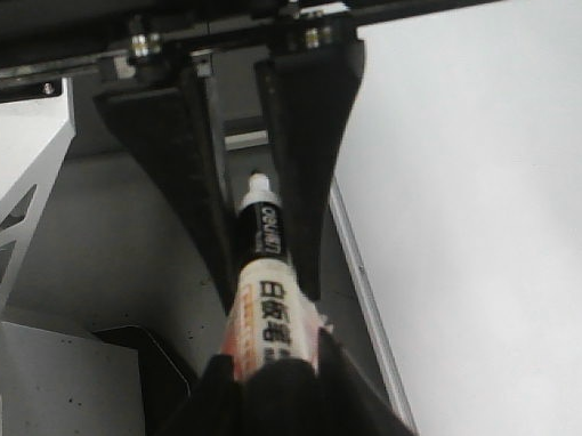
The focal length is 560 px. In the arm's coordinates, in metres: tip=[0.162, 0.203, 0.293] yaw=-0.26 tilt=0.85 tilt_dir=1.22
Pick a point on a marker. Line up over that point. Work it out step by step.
Marker: at (266, 313)
Spot straight below the gripper: (286, 396)
Offset right in the picture ≈ -0.005 m
Offset up in the picture ≈ 0.017 m
Picture right, in the arm's axes = (cos(yaw), sin(yaw)) = (cos(-0.26), sin(-0.26)) = (0.966, -0.257)
Picture up, in the arm's axes = (-sin(yaw), cos(yaw)) = (0.257, 0.966)
Move = offset right × picture right + offset up × picture up = -0.005 × (0.966, -0.257) + 0.017 × (0.257, 0.966) = (0.000, 0.018) m
Target = tip + move = (0.162, 0.203) + (0.000, 0.018) = (0.162, 0.221) m
Distance to move = √(0.000² + 0.018²) = 0.018 m
Already lined up (within 0.02 m)? 0.018 < 0.02, so yes
